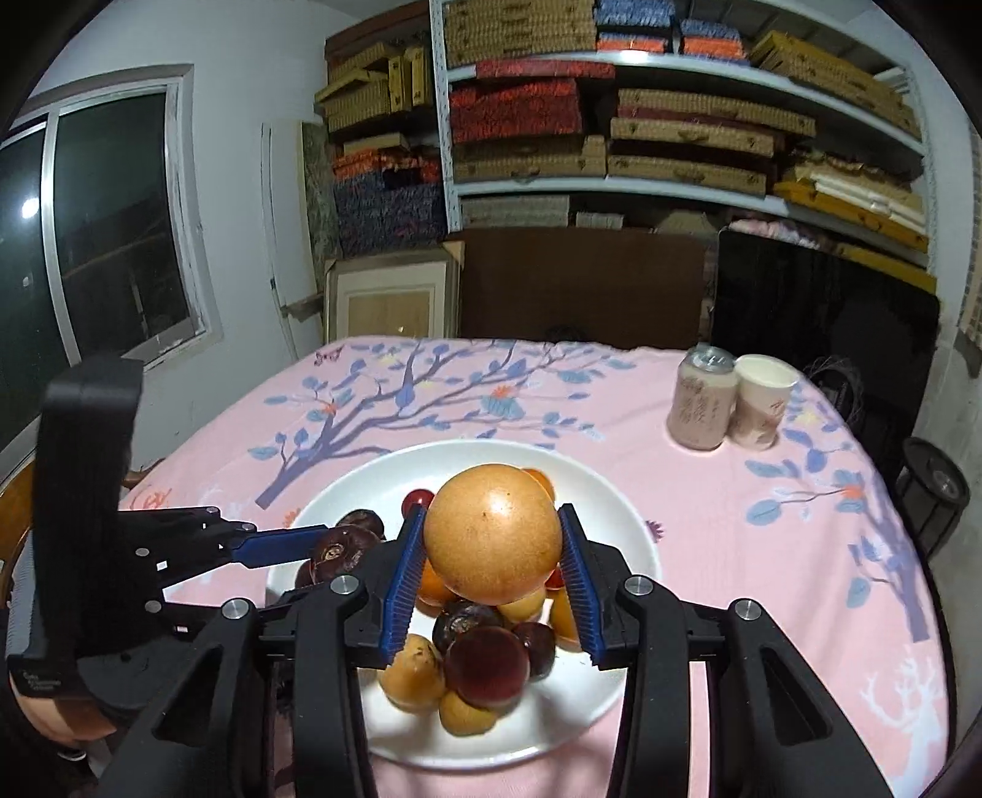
To tow the paper cup toward the nearer side edge of the picture, do you pull it right?
yes
Which has fewer pixel columns between it and the image's right edge: the large round orange-yellow fruit @ (x=494, y=534) or the paper cup?
the paper cup
To set a block down between the large round orange-yellow fruit @ (x=494, y=534) and the dark purple fruit @ (x=343, y=550) in the image, which side of the large round orange-yellow fruit @ (x=494, y=534) should it go on, right or left?
left
Would you need to subtract from the dark purple fruit @ (x=343, y=550)'s x-coordinate to reach the centre's x?
no
If both were the same real size, which would look smaller in the photo: the paper cup or the dark purple fruit @ (x=343, y=550)?
the paper cup
